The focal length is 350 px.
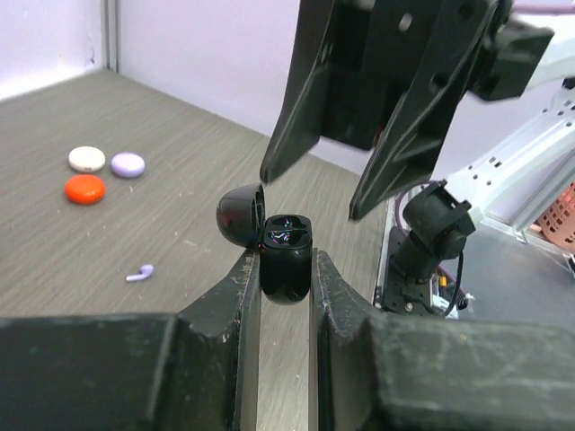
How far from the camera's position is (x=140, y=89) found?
2.558 ft

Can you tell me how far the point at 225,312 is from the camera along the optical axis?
0.270 feet

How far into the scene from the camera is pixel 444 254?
1.540 ft

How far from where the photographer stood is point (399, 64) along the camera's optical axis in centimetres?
20.3

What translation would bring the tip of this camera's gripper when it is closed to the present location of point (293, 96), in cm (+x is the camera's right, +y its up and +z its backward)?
(0.5, 8.5, -4.8)

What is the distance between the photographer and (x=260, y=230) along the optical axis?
0.137 metres

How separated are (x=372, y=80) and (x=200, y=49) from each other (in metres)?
0.666

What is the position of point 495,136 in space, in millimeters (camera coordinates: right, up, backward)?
(412, 160, -691)

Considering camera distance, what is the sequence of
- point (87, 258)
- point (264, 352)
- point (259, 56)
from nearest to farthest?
point (264, 352)
point (87, 258)
point (259, 56)

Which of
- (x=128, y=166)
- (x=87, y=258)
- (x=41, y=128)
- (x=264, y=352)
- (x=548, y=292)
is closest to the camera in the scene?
(x=264, y=352)

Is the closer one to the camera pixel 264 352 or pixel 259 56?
pixel 264 352

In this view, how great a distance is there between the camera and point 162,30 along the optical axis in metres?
0.770

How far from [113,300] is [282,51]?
572mm

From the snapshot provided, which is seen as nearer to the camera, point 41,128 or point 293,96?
point 293,96

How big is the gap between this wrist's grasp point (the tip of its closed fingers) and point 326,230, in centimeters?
44.5

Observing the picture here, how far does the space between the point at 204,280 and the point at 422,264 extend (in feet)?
1.018

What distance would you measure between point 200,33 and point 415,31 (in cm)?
67.9

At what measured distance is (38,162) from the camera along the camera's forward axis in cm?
51.5

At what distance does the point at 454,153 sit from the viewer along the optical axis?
735 mm

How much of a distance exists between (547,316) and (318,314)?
25.97 inches

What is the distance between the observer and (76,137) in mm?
585

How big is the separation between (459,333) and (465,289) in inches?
23.97

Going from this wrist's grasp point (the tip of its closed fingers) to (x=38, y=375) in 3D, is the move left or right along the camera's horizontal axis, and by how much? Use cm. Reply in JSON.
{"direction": "left", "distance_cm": 2.0}

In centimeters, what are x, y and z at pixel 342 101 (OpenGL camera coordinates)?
(3.6, 7.6, -22.9)

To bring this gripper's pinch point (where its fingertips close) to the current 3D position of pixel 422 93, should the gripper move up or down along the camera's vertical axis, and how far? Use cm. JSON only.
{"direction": "up", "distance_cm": 7.9}

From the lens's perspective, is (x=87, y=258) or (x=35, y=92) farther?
(x=35, y=92)

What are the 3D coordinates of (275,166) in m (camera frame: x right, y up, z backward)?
(-0.007, 0.028, -0.196)
